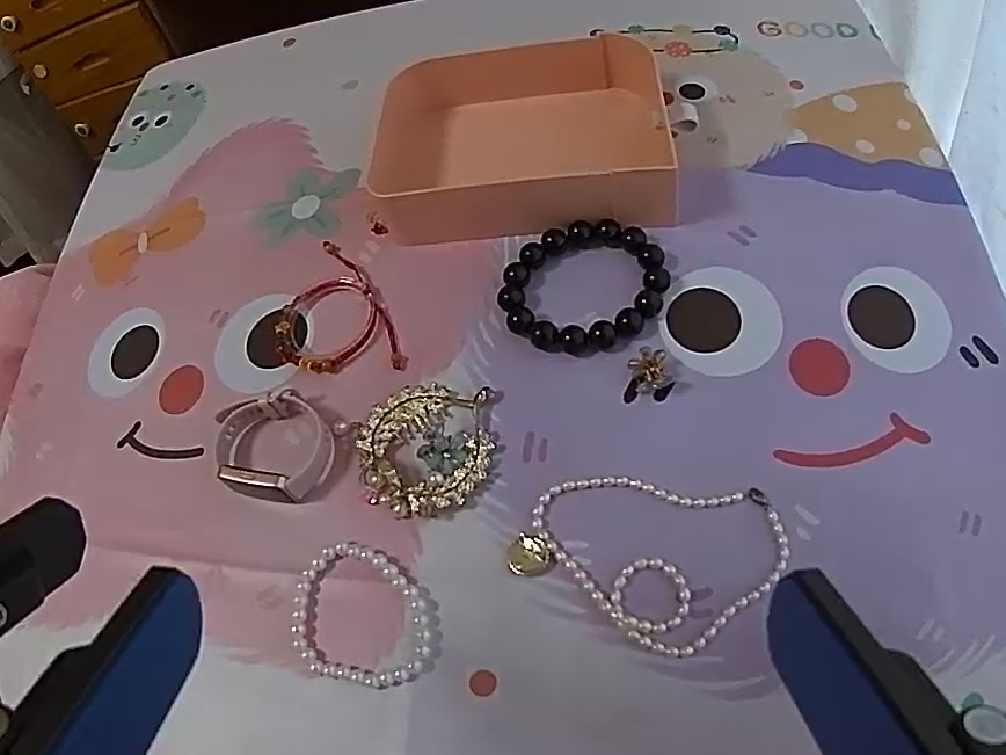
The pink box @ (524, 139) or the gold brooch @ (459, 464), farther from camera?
pink box
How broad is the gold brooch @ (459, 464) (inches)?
2.9
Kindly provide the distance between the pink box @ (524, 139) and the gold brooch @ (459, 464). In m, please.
0.225
